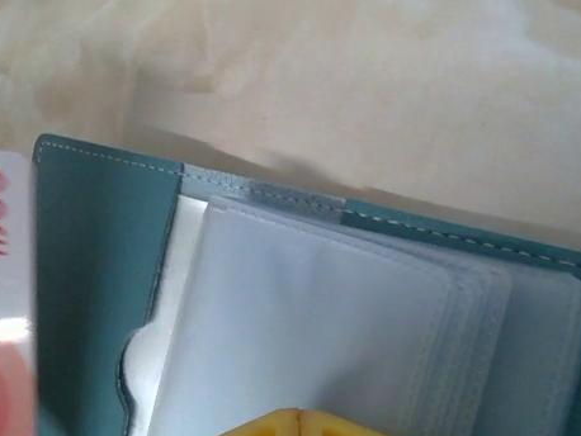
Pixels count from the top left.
(1) How far away does the spot at <343, 128> sit from the point where this was shot (centimetres)? A rough figure will do.
Solution: 11 centimetres.
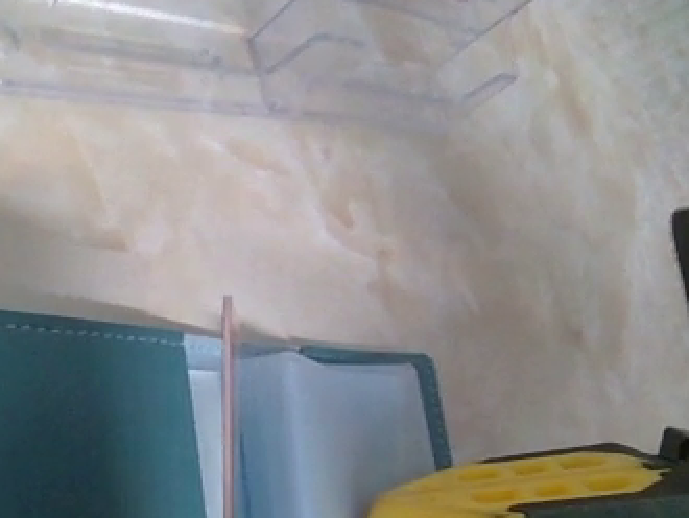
(2) How far away does the spot at <115, 67> sit from the point where this was shot (centimetres)? A rough figure will do.
Solution: 18 centimetres.
